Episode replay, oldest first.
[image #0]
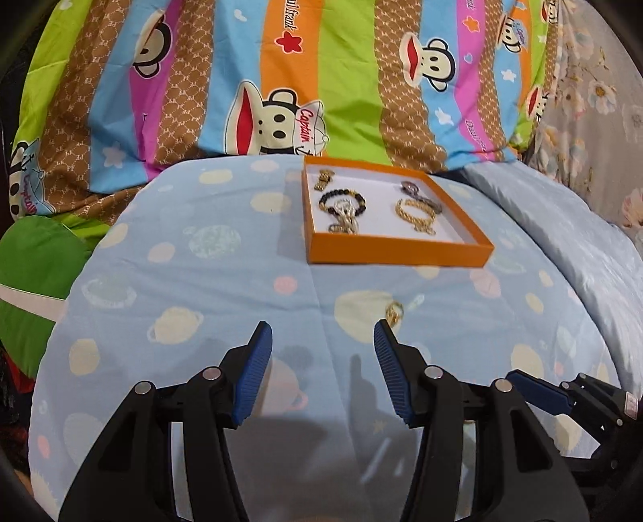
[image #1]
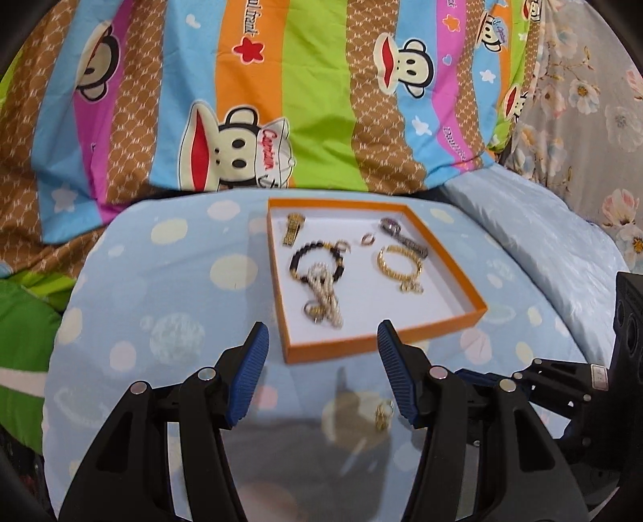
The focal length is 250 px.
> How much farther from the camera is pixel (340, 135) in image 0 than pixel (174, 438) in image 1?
372 millimeters
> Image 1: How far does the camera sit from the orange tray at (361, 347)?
roughly 182 millimeters
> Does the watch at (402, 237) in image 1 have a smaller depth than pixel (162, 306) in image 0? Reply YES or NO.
NO
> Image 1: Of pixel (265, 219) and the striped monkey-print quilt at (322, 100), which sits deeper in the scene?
the striped monkey-print quilt at (322, 100)
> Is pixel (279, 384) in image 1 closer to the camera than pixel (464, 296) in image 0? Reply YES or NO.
YES
